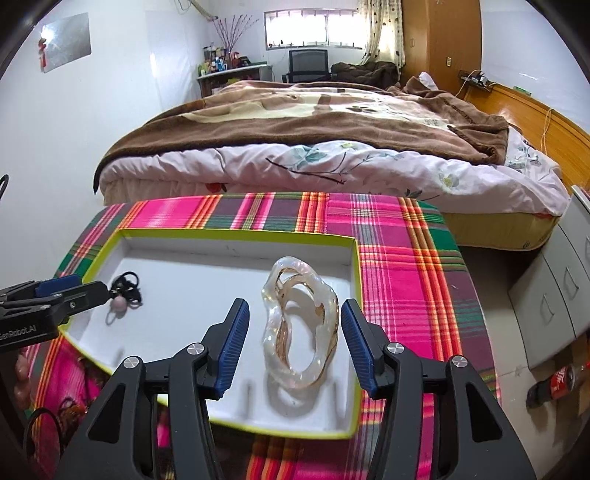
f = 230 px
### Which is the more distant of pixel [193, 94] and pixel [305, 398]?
Pixel [193, 94].

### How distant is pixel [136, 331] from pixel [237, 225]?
About 16.1 centimeters.

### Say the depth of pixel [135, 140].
About 59.4 centimeters.

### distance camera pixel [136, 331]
About 16.5 centimeters.

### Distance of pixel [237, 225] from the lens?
About 25.9 centimeters.

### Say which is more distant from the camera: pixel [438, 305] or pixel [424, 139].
Pixel [424, 139].

